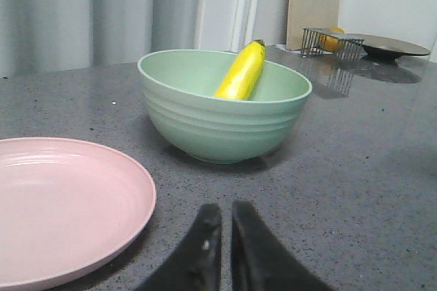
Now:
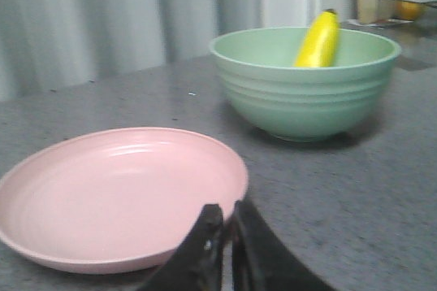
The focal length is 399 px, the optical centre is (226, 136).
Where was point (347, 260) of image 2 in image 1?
hidden
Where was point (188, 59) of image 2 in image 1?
[116, 65]
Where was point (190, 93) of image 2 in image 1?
[112, 102]
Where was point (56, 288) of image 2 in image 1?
out of view
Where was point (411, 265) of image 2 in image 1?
hidden
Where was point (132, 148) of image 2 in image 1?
[41, 157]
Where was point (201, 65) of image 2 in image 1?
[128, 72]
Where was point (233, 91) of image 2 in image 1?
[152, 110]
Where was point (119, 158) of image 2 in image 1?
[25, 168]
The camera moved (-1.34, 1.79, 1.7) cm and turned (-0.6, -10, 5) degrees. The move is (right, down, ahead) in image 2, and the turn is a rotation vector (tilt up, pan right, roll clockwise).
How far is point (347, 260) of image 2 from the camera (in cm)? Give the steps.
Match in image 1: hidden, so can't triangulate
Estimated depth ≈ 27.7 cm
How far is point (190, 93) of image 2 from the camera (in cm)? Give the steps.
Match in image 1: (112, 102)
Lens distortion: small
Corrected for the turn = (112, 102) rotated by (0.6, 10, -5) degrees = (182, 106)
Disparity in y = 106 − 93 = 13 px
Pixels from centre = 106 − 136 = -30 px
Depth = (focal length × move down − pixels from centre × move ahead) ÷ disparity = (399 × 1.79 − (-30) × 1.7) ÷ 13 = (714.21 − (-51)) ÷ 13 = 765.21 ÷ 13 = 58.9 cm
